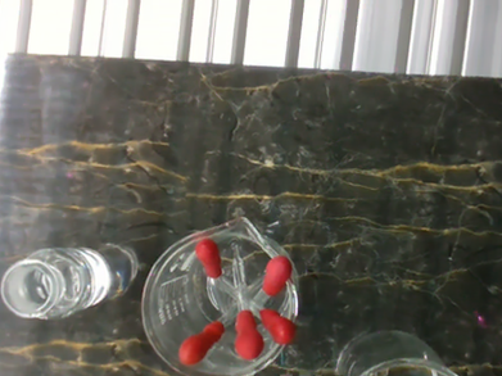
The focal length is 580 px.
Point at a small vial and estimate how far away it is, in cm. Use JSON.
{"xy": [62, 280], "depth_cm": 36.2}
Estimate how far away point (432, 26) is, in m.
0.422
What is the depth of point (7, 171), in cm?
42.8
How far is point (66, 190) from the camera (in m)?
0.427
